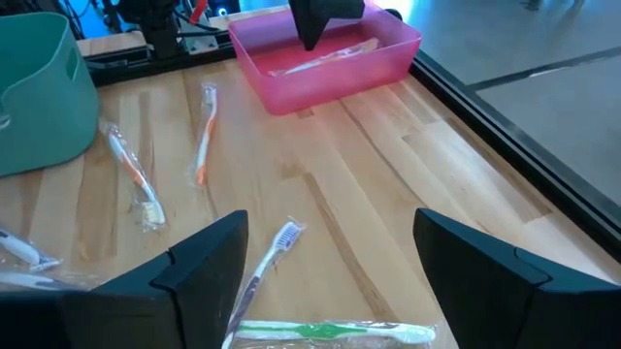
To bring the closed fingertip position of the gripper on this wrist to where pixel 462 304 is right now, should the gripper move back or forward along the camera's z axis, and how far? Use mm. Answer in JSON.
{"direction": "back", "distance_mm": 28}

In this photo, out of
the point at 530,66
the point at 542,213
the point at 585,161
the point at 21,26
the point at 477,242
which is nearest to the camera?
the point at 477,242

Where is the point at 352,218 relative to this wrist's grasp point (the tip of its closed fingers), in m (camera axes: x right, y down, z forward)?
(0.036, 0.031, 0.224)

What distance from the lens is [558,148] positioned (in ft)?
5.156

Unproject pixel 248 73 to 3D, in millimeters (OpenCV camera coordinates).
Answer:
(-90, -148, 473)

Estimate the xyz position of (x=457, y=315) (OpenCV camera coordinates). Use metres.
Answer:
(0.039, 0.038, 0.083)

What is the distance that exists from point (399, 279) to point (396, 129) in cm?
21.0

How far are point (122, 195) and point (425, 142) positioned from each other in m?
0.372

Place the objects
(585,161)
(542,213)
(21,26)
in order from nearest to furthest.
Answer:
(542,213) < (21,26) < (585,161)

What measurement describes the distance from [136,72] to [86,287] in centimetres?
36.2

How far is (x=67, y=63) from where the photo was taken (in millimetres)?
362

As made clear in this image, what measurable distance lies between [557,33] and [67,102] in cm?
309.1

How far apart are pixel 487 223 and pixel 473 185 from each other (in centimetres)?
5.0

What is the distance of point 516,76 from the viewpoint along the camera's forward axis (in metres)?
2.012

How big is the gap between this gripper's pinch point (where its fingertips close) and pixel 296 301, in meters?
0.195

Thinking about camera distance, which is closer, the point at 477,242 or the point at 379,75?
the point at 477,242

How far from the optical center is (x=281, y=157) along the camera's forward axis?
15.52 inches

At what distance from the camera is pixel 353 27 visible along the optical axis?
583 mm

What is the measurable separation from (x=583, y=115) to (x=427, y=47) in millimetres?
1049

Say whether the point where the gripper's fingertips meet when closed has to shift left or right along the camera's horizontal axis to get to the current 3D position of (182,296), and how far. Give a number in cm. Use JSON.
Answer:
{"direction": "left", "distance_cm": 3.5}

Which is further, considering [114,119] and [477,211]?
[114,119]

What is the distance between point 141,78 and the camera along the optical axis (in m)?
0.522

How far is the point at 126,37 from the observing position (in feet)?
1.988

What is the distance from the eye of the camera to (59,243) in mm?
319

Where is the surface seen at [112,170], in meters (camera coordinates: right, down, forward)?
(-0.242, -0.002, 0.385)

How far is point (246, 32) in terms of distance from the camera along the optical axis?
51.8cm

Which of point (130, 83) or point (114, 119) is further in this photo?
point (130, 83)
